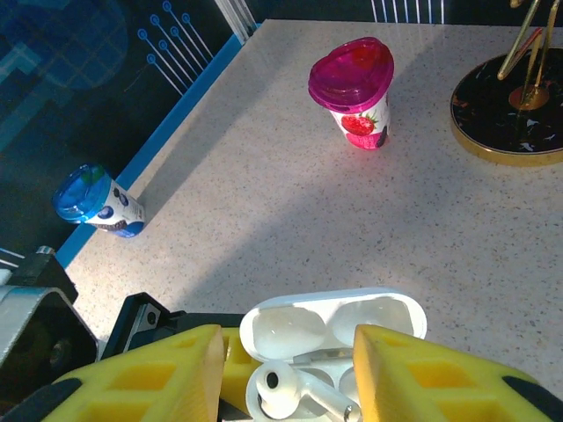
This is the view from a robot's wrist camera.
1. Someone says the lid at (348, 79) is nearer to the camera than the white earbud at (282, 384). Are they right?
[1] yes [2] no
[2] no
2. Which is safer from a crop that removes the bottom part of the photo, the white earbud at (282, 384) or the lid?
[1] the lid [2] the white earbud
[1] the lid
3. If the gripper always grabs whichever remaining object is closest to the camera, would it grab the white earbud at (282, 384) later than the lid?
[1] no [2] yes
[1] no
4. Which has less clearance from the photo's bottom edge, the white earbud at (282, 384) or the lid?
[1] the lid [2] the white earbud
[2] the white earbud
5. To line up the gripper with the lid, which way, right or left, should the gripper be moved in the camera's view?
[1] left [2] right
[2] right
